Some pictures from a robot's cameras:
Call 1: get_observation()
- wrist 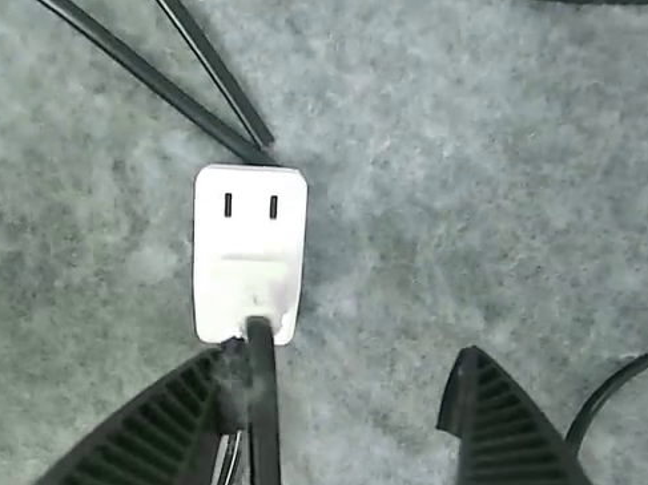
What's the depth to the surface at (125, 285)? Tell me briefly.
The depth of the surface at (125, 285) is 0.178 metres.

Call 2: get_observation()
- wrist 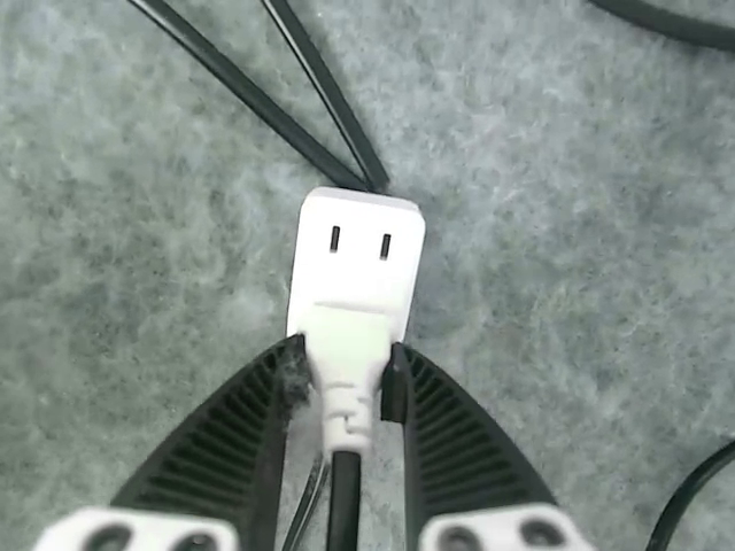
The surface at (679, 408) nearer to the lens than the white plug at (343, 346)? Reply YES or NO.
NO

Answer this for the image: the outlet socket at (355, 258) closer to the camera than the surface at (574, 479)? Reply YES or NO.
YES

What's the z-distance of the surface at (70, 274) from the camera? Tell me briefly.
The surface at (70, 274) has a depth from the camera of 0.139 metres.

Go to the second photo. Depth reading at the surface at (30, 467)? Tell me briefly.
The surface at (30, 467) lies at roughly 0.150 metres from the camera.

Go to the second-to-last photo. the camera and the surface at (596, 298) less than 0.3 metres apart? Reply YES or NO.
YES

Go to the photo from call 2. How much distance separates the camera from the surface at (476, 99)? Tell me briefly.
The camera sees the surface at (476, 99) at a depth of 0.136 metres.

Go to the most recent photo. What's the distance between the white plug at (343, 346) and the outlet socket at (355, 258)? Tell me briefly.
Straight-line distance, the white plug at (343, 346) to the outlet socket at (355, 258): 0.021 metres.

